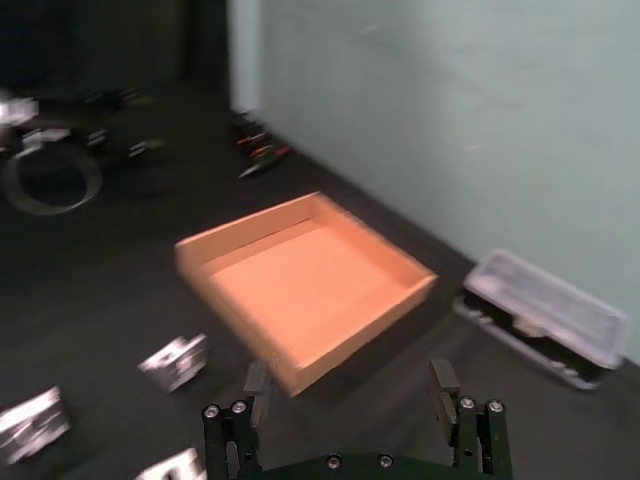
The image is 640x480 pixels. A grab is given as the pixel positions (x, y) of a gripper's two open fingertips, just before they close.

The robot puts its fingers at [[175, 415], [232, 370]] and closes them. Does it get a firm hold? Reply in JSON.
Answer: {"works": false, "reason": "misses"}

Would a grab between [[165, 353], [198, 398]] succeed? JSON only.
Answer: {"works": true}

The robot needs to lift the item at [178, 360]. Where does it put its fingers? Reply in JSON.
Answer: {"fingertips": [[138, 393], [216, 343]]}

